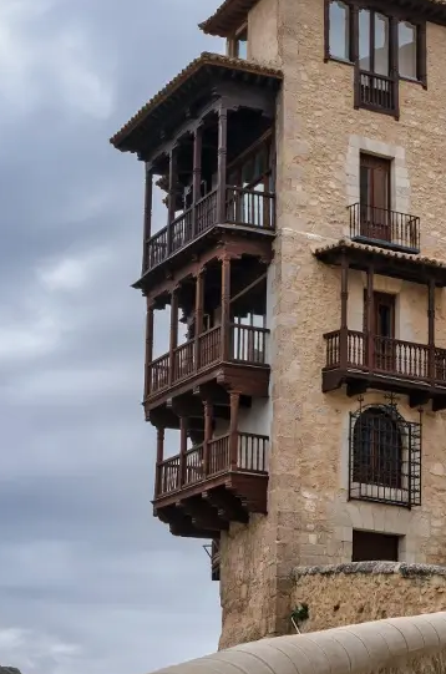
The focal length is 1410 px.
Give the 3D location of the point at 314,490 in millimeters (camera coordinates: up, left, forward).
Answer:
(-3155, -1885, 28893)

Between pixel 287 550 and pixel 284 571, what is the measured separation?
16.9 inches

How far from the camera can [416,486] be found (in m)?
30.0

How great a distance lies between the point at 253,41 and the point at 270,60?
1.48m

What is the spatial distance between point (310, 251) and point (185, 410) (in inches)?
177

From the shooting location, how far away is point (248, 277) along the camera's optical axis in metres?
31.4

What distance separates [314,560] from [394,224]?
783 centimetres

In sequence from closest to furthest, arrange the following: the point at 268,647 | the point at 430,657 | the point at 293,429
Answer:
1. the point at 268,647
2. the point at 430,657
3. the point at 293,429

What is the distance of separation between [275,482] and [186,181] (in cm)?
879

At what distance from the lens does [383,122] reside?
31780mm

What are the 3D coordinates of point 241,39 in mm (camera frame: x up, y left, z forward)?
(7120, -438, 33986)

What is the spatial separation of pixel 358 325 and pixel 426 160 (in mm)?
4641

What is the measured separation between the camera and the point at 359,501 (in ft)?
96.1

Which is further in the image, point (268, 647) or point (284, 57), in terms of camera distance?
point (284, 57)

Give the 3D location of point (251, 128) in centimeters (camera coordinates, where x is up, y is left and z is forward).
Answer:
(470, -64, 3203)

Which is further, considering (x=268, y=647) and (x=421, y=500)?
(x=421, y=500)

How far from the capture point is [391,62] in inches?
1266

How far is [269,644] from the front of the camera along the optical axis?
680cm

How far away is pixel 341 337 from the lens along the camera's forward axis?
29.2 metres

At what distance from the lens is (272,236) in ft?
98.1

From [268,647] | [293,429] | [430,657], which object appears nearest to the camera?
[268,647]

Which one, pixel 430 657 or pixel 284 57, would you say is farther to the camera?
pixel 284 57

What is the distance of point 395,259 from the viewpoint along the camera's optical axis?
99.0 ft
